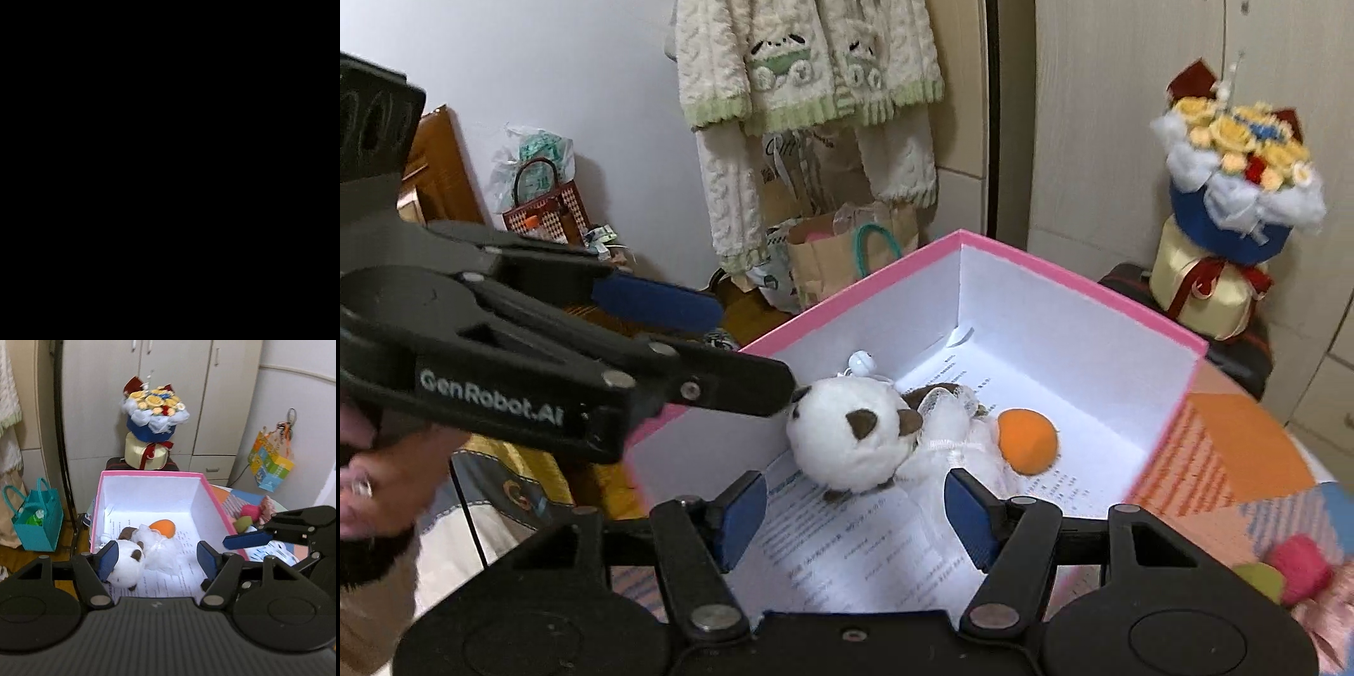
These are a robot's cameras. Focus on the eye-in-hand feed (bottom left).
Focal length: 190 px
Input: Work out how far the spot at pixel <149, 392> is from the camera's viewpoint. (Unit: centimeters)
Output: 62.8cm
Input: Please report the distance between the lens and the cupboard doors seen at <174, 373>. (Unit: centimeters)
Output: 75.4cm
Input: Estimate depth: the dark case seen at <115, 464>. (Unit: centimeters)
Output: 85.7cm
Input: Check the photo: how much farther is the spot at pixel <237, 366> than the spot at pixel <292, 529>, in centimeters?
Output: 63.4cm
